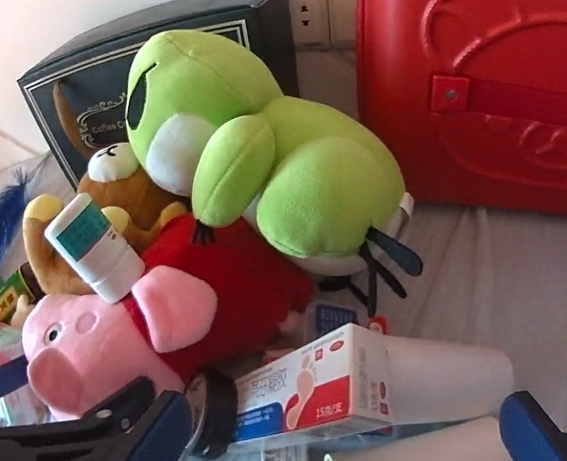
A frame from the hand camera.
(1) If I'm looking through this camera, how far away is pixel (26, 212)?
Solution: About 243 millimeters
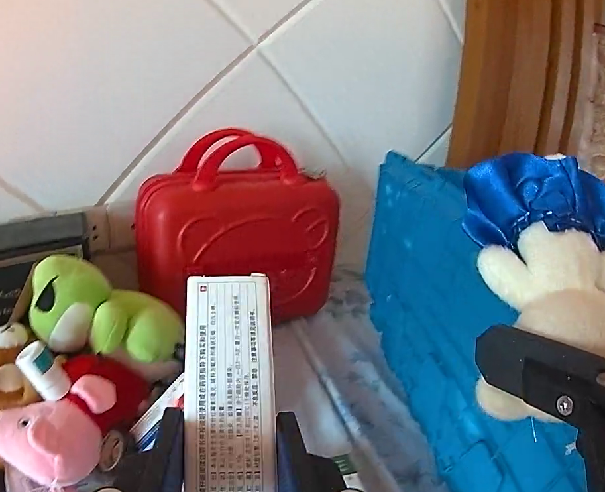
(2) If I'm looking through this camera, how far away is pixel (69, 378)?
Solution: About 359 millimeters
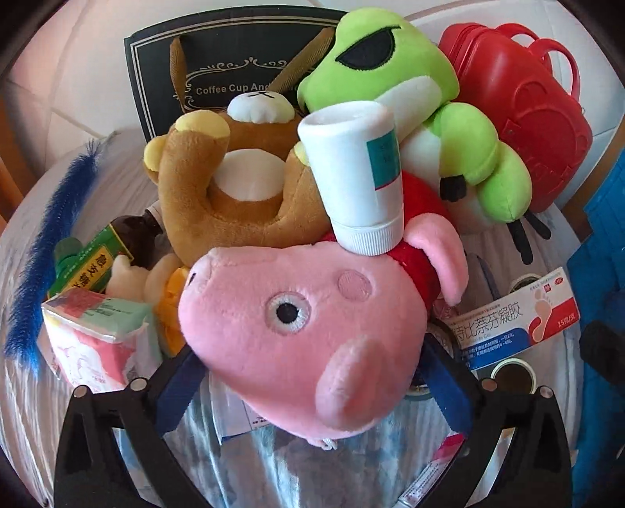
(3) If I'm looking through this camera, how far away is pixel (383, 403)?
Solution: About 77 millimeters
